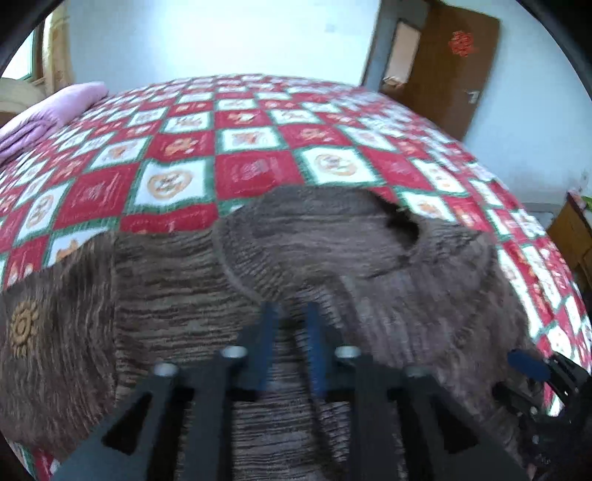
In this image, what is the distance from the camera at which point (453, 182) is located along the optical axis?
29.9cm

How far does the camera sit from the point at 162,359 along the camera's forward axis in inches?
4.06

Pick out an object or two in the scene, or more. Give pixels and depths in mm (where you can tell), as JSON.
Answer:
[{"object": "brown door", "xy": [451, 63]}, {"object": "wooden cabinet", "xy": [574, 233]}, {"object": "brown striped knit sweater", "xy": [333, 259], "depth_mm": 165}]

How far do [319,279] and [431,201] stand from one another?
0.667ft

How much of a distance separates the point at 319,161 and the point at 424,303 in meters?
0.20

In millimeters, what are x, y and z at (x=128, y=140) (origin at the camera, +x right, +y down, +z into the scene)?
(-255, -179, 261)

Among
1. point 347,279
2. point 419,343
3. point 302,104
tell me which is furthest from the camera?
point 302,104

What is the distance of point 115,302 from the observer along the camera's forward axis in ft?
0.37

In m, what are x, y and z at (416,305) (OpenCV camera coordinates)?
(0.087, 0.036, 0.133)

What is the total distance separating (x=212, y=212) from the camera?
190mm

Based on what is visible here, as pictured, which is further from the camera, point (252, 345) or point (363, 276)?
point (363, 276)

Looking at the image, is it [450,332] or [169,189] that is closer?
[450,332]

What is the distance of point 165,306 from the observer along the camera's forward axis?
125 millimetres

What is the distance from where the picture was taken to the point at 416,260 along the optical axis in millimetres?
159

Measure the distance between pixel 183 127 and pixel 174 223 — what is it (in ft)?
0.77

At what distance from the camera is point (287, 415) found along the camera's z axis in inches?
3.71

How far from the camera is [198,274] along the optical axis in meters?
0.14

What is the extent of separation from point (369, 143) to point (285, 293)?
29.6cm
